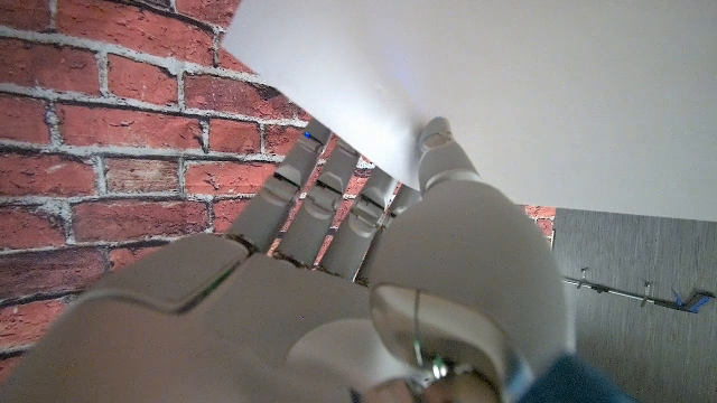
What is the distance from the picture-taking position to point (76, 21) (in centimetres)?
36.1

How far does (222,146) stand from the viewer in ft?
1.511

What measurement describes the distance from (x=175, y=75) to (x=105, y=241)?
274 millimetres

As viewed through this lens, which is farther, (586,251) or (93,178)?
(586,251)

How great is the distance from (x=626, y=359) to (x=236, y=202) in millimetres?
2230

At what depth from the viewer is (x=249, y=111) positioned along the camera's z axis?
477 millimetres

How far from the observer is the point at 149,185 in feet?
1.386

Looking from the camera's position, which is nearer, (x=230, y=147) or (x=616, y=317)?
(x=230, y=147)

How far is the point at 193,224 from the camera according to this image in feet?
1.460

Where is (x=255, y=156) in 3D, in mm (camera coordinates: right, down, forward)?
(-205, -96, 481)

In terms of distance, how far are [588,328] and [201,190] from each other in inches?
88.81

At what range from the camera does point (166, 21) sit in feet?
1.334

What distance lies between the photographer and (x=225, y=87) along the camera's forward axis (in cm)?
45.7

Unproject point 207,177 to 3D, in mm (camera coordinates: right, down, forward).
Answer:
(-278, -55, 450)

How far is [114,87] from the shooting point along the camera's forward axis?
0.387 metres

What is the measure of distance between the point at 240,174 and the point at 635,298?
7.034ft

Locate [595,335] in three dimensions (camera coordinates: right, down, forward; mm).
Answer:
(1491, 741, 1607)

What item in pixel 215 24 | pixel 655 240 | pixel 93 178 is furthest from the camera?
pixel 655 240

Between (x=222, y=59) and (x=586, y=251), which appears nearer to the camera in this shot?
(x=222, y=59)

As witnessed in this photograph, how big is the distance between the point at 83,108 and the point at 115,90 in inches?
1.89

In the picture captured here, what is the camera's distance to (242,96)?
0.471 metres

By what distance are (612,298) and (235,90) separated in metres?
2.195

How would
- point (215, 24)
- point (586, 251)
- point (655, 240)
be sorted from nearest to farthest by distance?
point (215, 24)
point (655, 240)
point (586, 251)
